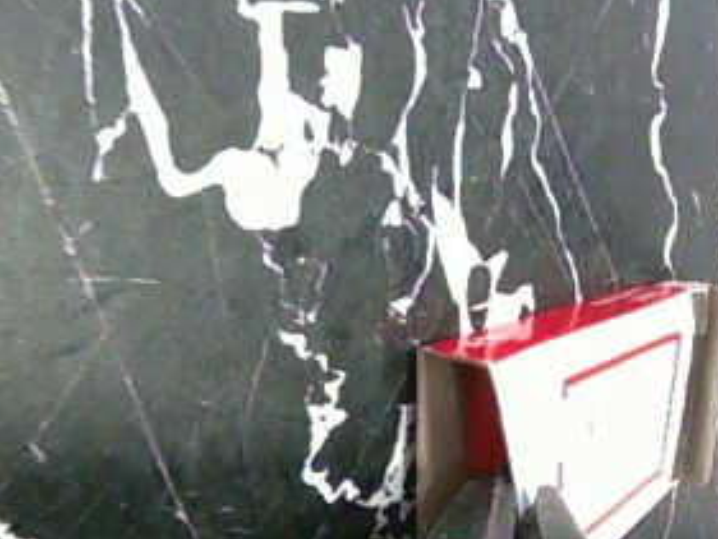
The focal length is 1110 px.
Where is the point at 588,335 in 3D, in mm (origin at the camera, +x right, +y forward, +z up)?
(33, 155, -9)

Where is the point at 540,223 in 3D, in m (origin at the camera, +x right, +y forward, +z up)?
(0.027, 0.161, 0.007)

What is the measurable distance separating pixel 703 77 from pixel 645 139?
0.99 inches

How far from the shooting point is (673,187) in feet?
0.655

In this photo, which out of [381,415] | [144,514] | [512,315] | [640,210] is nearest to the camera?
[144,514]

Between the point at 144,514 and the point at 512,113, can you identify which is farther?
the point at 512,113

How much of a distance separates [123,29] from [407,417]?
2.49 inches

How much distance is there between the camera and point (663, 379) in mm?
179

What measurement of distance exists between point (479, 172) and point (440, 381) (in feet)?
0.092

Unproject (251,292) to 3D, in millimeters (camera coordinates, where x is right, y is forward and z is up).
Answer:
(-10, 116, -3)

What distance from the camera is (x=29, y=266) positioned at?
95mm

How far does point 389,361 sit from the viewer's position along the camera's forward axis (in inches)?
5.39

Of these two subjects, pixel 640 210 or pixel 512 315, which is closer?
pixel 512 315

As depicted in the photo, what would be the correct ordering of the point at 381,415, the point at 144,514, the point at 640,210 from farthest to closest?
the point at 640,210
the point at 381,415
the point at 144,514

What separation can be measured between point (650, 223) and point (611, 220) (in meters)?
0.017

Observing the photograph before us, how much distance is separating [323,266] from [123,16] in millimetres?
36

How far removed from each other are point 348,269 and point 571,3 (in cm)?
5.8

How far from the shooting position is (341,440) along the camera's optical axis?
0.429 feet

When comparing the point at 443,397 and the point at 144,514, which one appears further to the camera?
the point at 443,397

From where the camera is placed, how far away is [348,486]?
134 millimetres

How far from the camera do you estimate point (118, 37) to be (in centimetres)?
9.9

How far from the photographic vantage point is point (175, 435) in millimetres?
110

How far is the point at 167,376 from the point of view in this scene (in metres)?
0.108
